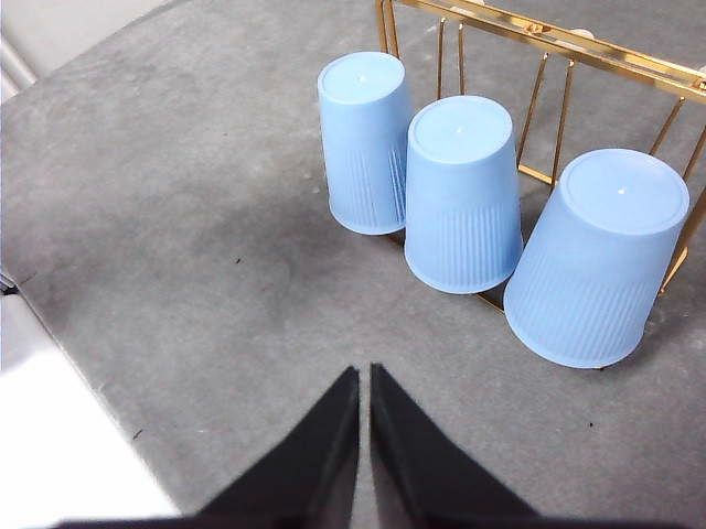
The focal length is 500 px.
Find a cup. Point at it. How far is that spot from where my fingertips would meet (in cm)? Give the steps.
Where the fingertips would meet: at (365, 382), depth ≈ 12.3 cm
Cup: at (581, 289), depth ≈ 23.1 cm
Ahead = object depth − fingertip depth = 23.1 − 12.3 = 10.8 cm
Right of the fingertips ≈ 10.1 cm
Down from the fingertips ≈ -1.7 cm
Distance = √(ahead² + right² + down²) = √(10.8² + 10.1² + (-1.7)²) = 14.9 cm
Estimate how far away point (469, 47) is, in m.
0.55
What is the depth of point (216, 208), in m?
0.49
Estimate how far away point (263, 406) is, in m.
0.36
